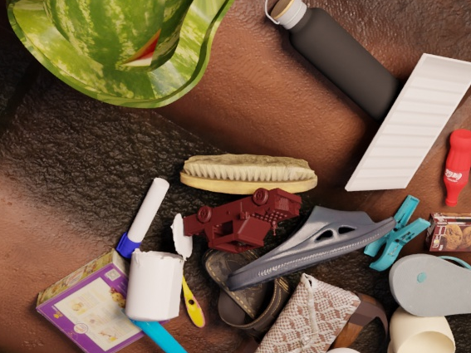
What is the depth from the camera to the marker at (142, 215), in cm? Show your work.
Edges: (164, 179), (121, 257)
True span across the line of sight ~ 12.9 cm
Span in pixels = sqrt((164 - 121)**2 + (257 - 179)**2) = 89 px
Focal length ~ 760 px
Depth = focal length * true span / span in pixels = 760 * 12.9 / 89 = 110.2 cm
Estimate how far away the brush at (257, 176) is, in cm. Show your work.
Edges: (180, 173), (316, 174)
True span across the line of sight ~ 19.1 cm
Span in pixels = sqrt((316 - 180)**2 + (174 - 173)**2) = 136 px
Depth = focal length * true span / span in pixels = 760 * 19.1 / 136 = 106.7 cm
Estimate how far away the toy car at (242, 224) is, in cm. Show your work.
Edges: (185, 235), (301, 198)
True span across the line of sight ~ 17.0 cm
Span in pixels = sqrt((301 - 185)**2 + (235 - 198)**2) = 122 px
Depth = focal length * true span / span in pixels = 760 * 17.0 / 122 = 105.9 cm
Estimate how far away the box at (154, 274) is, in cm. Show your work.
Edges: (178, 214), (156, 321)
True span across the line of sight ~ 16.1 cm
Span in pixels = sqrt((178 - 156)**2 + (321 - 214)**2) = 109 px
Depth = focal length * true span / span in pixels = 760 * 16.1 / 109 = 112.3 cm
